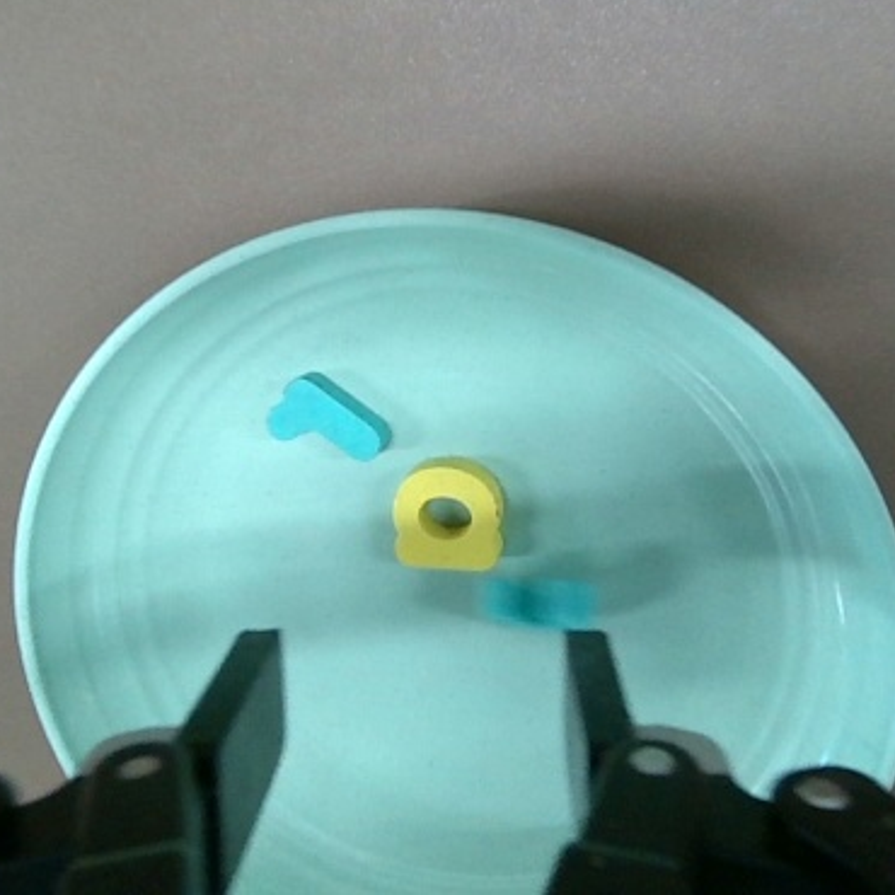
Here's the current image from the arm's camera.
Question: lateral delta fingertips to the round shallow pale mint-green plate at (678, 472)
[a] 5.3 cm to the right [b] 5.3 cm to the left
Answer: [a] 5.3 cm to the right

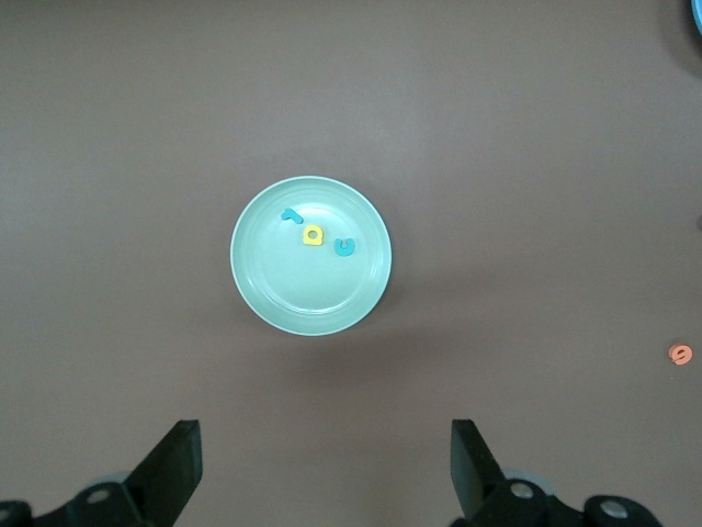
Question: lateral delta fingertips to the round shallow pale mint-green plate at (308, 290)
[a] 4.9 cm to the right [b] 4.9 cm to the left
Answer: [b] 4.9 cm to the left

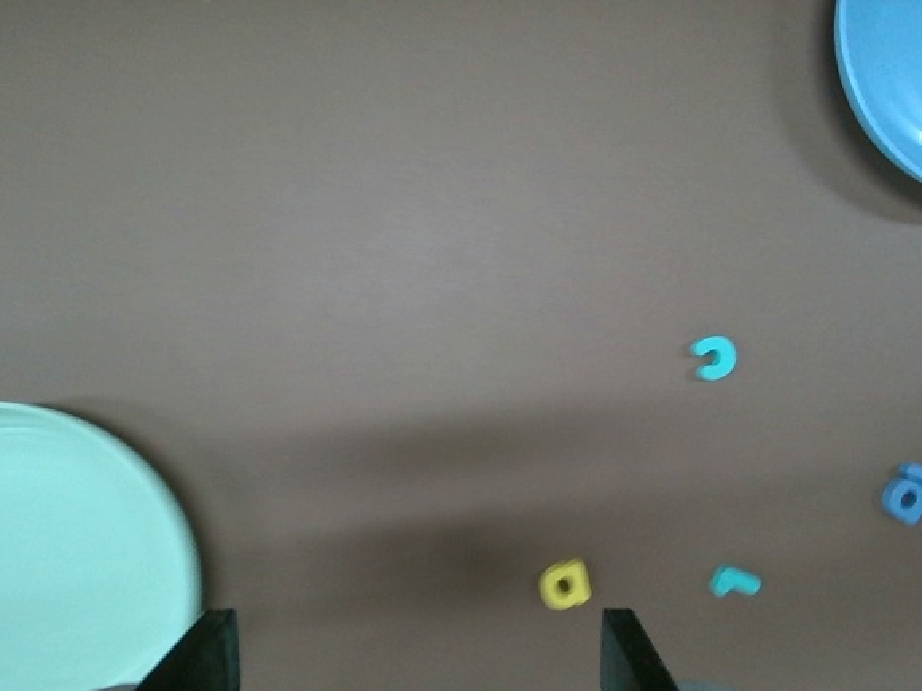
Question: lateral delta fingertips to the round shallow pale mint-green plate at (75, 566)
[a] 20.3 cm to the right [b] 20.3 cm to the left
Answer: [b] 20.3 cm to the left

